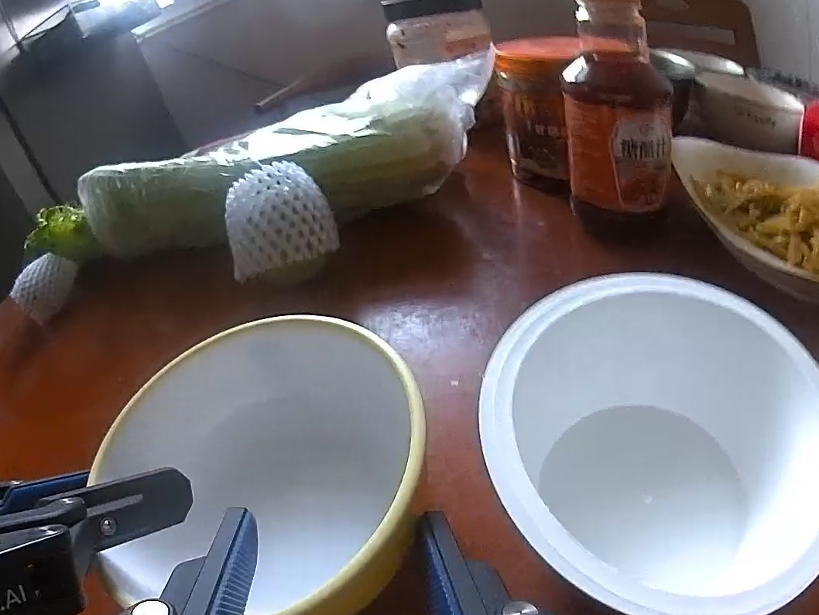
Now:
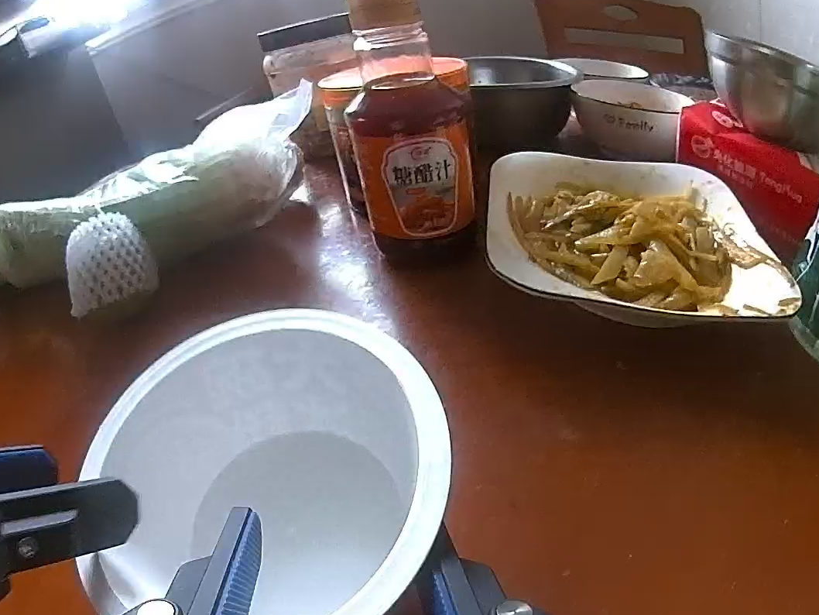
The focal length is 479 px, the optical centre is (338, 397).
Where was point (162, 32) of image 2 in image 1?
[210, 20]
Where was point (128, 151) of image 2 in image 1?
[181, 140]
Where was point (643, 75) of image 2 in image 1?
[739, 70]
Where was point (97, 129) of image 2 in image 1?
[147, 116]
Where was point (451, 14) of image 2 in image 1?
[508, 2]
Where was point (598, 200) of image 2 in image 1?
[761, 188]
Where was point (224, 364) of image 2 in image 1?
[578, 317]
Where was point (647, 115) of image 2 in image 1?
[770, 112]
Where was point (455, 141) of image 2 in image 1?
[667, 120]
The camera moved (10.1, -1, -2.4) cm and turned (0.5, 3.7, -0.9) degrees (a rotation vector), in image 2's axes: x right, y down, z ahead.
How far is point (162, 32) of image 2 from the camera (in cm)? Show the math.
Same point in image 1: (210, 20)
Lens distortion: too large to triangulate
Depth ≈ 94.1 cm
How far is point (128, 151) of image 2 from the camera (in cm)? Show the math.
Same point in image 1: (181, 140)
Lens distortion: too large to triangulate
Depth ≈ 117.1 cm
